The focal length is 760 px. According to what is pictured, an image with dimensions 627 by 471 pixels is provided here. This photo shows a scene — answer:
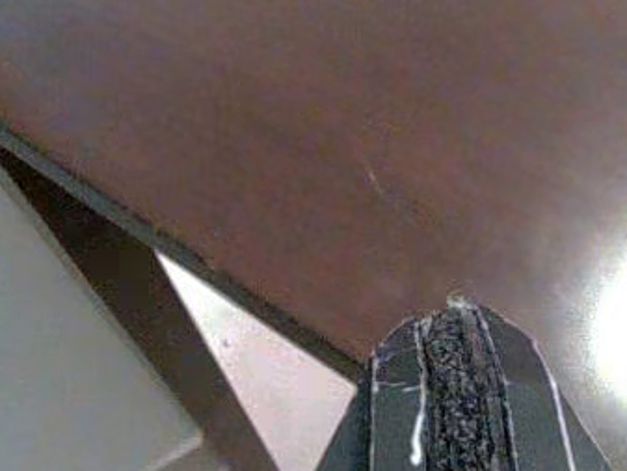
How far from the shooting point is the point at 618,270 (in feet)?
0.58

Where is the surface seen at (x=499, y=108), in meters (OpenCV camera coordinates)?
(0.052, -0.035, 0.210)

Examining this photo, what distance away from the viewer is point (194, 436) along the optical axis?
2.587ft

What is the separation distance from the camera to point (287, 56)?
232mm

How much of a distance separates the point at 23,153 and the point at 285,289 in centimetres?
10.2

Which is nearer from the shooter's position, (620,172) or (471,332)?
(471,332)

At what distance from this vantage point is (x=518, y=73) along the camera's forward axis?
8.55 inches

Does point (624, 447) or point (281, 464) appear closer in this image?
point (624, 447)

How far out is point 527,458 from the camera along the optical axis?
72 mm

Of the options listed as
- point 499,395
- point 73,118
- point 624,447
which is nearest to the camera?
point 499,395

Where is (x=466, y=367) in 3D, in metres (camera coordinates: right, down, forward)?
(0.018, 0.015, 0.087)

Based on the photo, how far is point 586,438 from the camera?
74 millimetres

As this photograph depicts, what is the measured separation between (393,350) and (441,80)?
0.14 m

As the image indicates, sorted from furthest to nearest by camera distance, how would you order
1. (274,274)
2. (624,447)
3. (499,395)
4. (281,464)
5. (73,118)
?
(281,464)
(73,118)
(274,274)
(624,447)
(499,395)

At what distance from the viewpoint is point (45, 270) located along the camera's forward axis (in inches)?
19.61

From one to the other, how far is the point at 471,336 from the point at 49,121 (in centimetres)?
17.3

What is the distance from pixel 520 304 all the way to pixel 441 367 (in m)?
0.09

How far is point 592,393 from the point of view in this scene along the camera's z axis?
16.1 centimetres

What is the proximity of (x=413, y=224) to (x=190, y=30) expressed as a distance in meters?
0.10

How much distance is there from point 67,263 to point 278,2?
0.28 m

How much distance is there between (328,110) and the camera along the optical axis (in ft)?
0.71

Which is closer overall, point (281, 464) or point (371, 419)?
point (371, 419)

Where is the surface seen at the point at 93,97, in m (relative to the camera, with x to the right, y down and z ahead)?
(-0.065, -0.041, 0.233)
